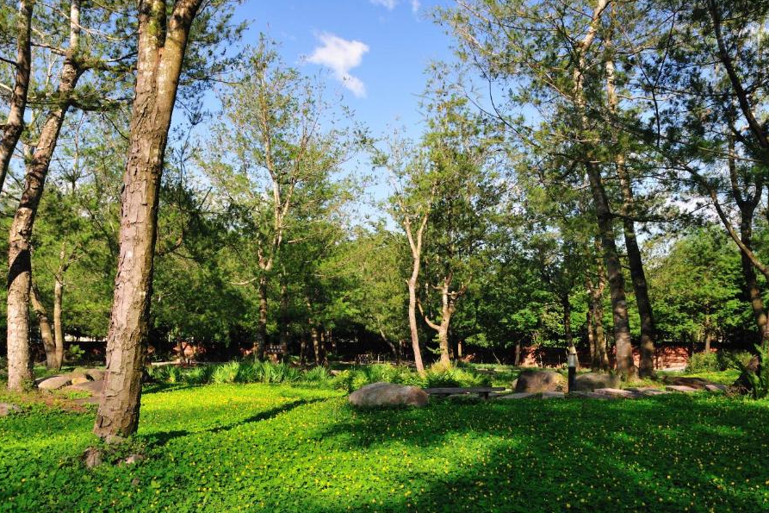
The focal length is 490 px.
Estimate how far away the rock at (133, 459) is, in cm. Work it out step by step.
Endpoints: (120, 461), (145, 456)
Physical span ≈ 32.3 cm
Span in pixels = √((145 − 120)² + (461 − 456)²) = 25 px
Distance = focal length × physical span / span in pixels = 490 × 32.3 / 25 = 633.1 cm
